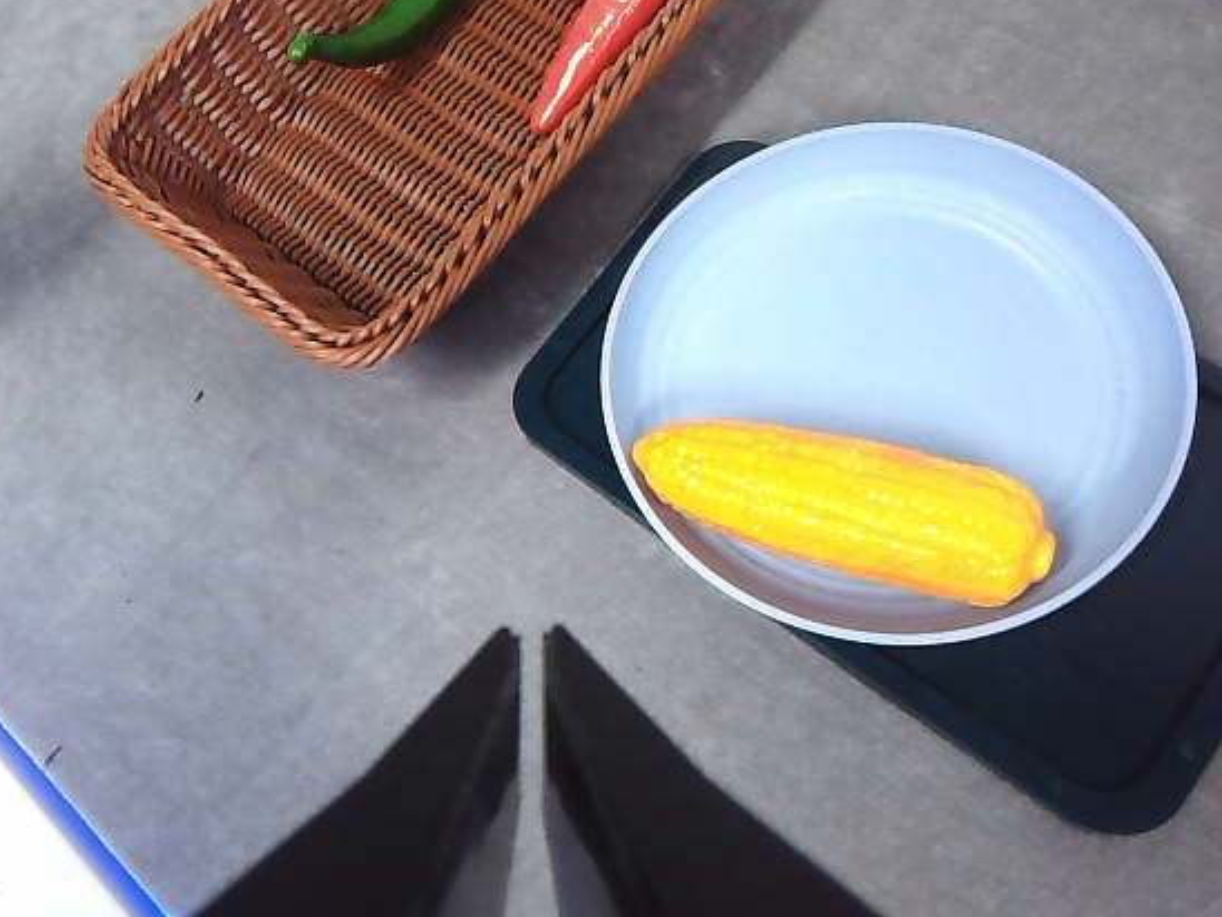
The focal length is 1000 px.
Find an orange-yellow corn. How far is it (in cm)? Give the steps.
Position in the image: (881, 512)
Opposite edges: (633, 449), (1053, 554)
Span in the image = √((1053 − 633)² + (554 − 449)²) = 433 px
Actual span ≈ 13.8 cm
Depth = focal length × actual span / span in the image = 1000 × 13.8 / 433 = 31.9 cm
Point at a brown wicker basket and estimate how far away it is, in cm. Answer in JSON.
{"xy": [342, 199], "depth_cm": 46.4}
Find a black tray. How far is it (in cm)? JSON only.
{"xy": [1091, 706], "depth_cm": 32.4}
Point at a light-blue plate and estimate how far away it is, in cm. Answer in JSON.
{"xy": [913, 284], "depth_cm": 39.2}
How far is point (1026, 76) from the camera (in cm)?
42.0
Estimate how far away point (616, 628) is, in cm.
37.2
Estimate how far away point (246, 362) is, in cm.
45.4
